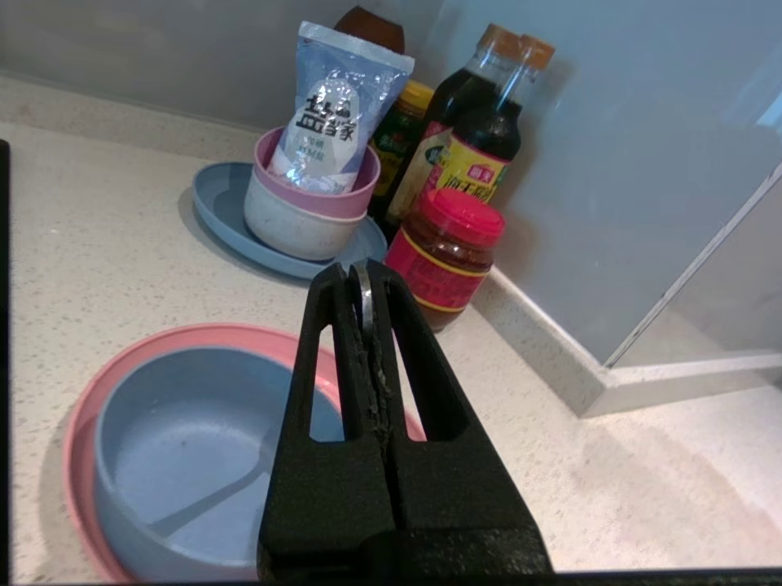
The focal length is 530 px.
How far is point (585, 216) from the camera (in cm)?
48.5
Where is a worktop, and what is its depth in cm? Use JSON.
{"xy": [125, 245], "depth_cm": 43.1}
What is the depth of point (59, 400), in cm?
28.9
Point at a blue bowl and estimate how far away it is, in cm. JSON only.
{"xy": [182, 456], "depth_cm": 27.8}
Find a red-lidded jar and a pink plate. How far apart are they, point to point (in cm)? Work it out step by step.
Red-lidded jar: pixel (447, 252), depth ≈ 44.1 cm
Pink plate: pixel (81, 424), depth ≈ 25.9 cm
Gap in the image plane ≈ 24.5 cm
Depth gap = 44.1 - 25.9 = 18.2 cm
Total distance = sqrt(gap in the image plane^2 + depth gap^2) = sqrt(24.5^2 + 18.2^2) = 30.5 cm
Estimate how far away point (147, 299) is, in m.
0.386
